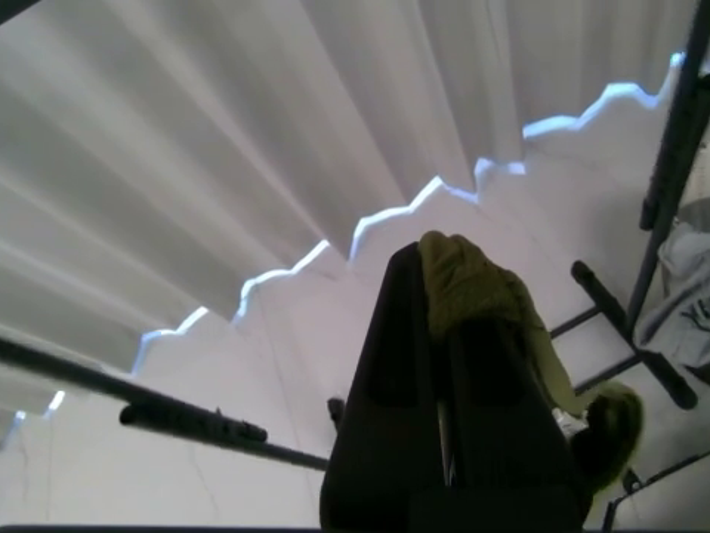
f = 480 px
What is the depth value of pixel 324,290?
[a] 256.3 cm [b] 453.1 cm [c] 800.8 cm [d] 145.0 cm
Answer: d
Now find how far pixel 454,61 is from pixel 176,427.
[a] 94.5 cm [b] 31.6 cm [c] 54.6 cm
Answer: a
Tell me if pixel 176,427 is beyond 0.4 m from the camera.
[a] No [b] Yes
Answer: b
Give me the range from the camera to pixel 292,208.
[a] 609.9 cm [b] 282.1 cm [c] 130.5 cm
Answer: c
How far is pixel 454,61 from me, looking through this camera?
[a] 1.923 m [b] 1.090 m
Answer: b
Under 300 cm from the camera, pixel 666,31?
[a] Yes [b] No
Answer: a
